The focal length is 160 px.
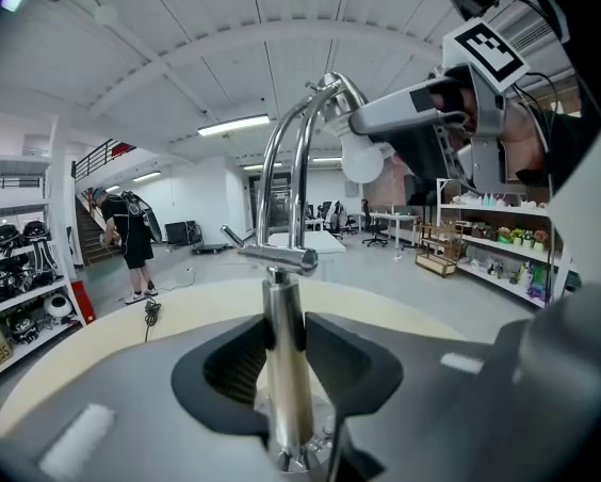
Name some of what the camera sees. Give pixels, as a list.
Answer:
- person [135,240]

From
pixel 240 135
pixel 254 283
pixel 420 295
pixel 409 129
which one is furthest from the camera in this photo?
pixel 240 135

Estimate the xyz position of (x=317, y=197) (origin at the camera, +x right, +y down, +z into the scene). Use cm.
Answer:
(50.5, -129.8, 474.2)

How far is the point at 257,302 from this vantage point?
1.574ft

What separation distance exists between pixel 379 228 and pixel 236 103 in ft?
13.740

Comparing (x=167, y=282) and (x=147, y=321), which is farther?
(x=167, y=282)

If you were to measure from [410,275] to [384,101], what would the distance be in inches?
106.65

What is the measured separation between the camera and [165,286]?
6.841ft

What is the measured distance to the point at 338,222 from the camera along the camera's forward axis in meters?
4.145

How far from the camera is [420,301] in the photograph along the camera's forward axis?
1567mm

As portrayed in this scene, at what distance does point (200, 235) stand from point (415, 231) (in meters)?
5.877

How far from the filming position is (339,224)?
13.689 ft

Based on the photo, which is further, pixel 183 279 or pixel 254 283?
pixel 183 279

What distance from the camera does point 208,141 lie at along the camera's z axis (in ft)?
10.077

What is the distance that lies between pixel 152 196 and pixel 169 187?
75.6 cm

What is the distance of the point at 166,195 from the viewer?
3.956 metres

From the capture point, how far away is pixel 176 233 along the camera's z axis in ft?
12.256

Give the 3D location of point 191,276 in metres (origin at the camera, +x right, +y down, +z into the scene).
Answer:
(-1.972, 0.663, 2.511)
